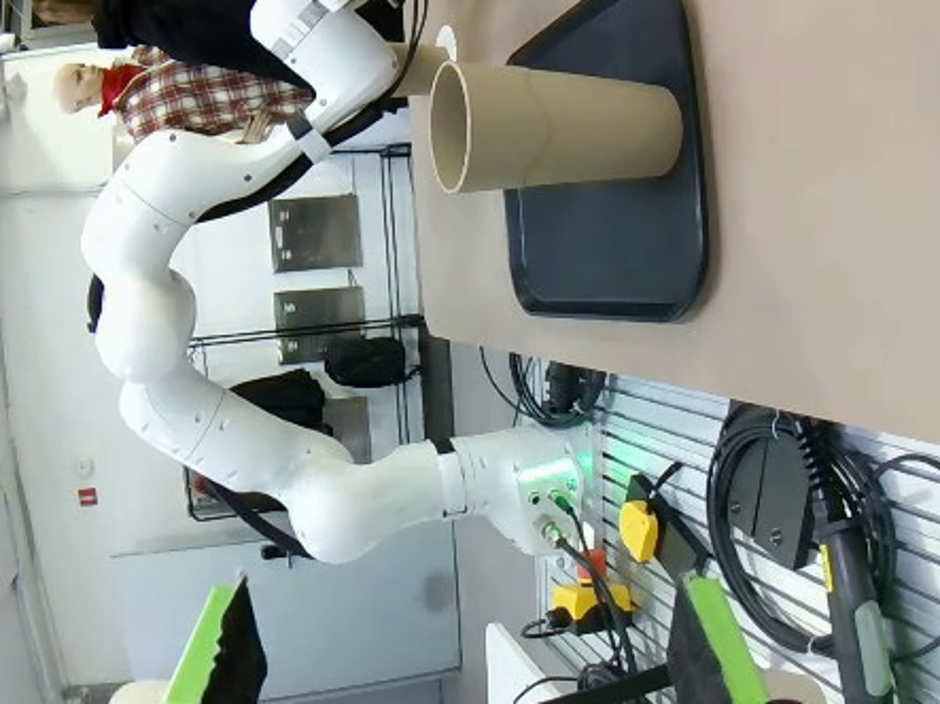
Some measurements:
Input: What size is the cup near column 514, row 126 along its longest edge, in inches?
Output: 7 in
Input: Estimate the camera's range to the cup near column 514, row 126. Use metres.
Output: 0.44 m
